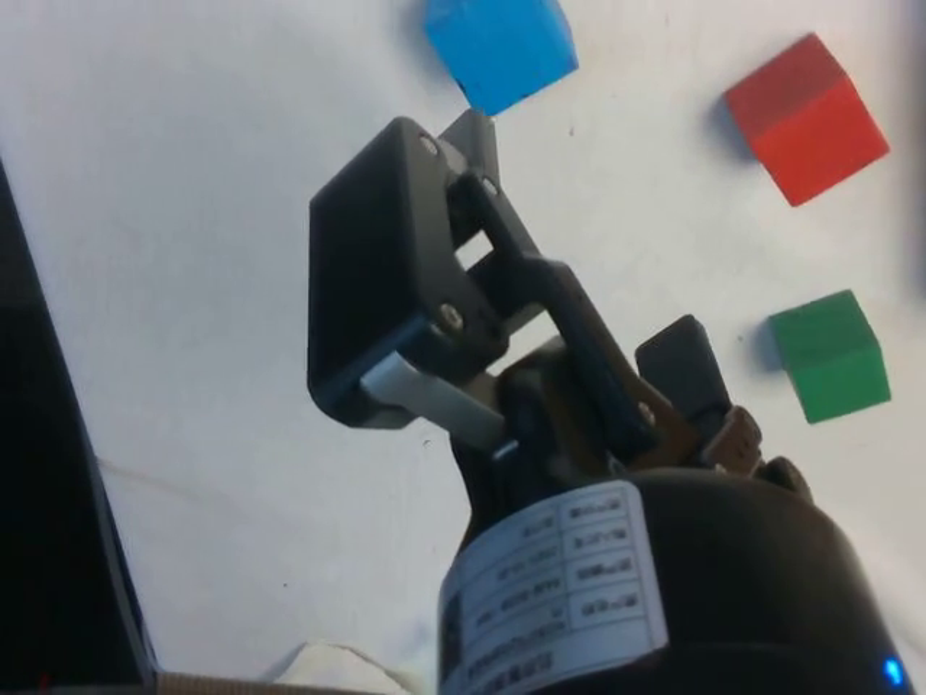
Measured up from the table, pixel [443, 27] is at 50mm.
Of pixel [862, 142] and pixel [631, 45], pixel [631, 45] is lower.
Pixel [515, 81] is 52mm above the table.
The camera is 415mm above the table.
